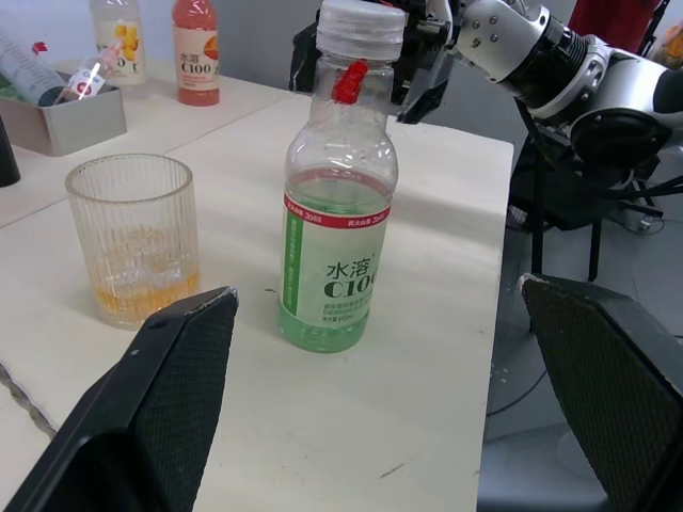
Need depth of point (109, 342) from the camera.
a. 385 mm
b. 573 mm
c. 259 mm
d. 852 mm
c. 259 mm
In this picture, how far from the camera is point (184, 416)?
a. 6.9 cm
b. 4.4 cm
a. 6.9 cm
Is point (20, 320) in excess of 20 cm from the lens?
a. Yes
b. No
a. Yes
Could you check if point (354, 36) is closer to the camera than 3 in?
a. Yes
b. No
b. No
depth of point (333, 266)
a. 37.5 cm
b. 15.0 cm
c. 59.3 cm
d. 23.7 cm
d. 23.7 cm
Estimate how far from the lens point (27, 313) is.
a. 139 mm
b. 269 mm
b. 269 mm
